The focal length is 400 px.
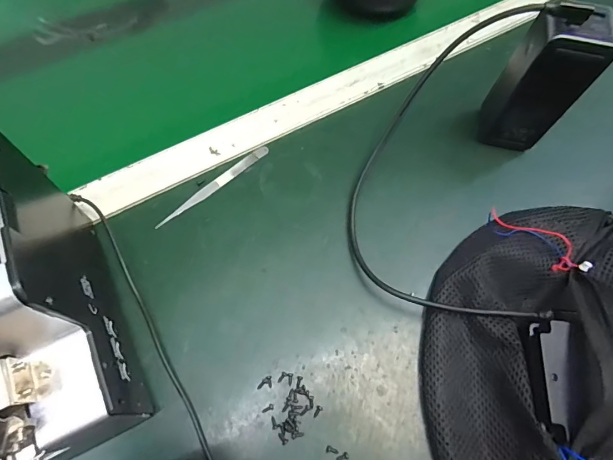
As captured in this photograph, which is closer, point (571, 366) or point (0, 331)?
point (0, 331)

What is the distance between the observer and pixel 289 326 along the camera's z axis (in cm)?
32.9

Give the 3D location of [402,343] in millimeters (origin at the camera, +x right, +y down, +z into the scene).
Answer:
(80, 94, 330)

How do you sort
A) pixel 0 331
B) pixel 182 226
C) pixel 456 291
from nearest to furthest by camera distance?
pixel 0 331
pixel 456 291
pixel 182 226

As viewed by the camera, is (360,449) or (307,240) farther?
(307,240)

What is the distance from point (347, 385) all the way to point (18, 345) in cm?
22.3

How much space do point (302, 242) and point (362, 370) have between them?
0.394 ft

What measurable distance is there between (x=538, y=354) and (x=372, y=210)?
0.177 meters

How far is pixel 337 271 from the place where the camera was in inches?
13.81

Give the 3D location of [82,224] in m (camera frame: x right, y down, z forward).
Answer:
(-0.196, -0.005, 0.348)

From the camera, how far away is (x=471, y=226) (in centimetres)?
36.8

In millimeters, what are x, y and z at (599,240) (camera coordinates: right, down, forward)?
(240, 9, 322)

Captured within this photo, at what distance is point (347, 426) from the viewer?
0.301 metres

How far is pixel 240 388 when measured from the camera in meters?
0.308

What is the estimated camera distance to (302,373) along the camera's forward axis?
31.5cm

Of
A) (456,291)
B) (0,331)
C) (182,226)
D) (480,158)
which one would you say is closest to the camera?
(0,331)

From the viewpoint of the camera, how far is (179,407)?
0.978 ft

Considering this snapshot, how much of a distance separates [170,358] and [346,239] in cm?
17.7

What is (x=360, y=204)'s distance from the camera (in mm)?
380

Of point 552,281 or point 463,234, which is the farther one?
point 463,234

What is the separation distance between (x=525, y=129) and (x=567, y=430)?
25.7 cm

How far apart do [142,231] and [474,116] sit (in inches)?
14.08

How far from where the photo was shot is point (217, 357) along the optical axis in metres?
0.317
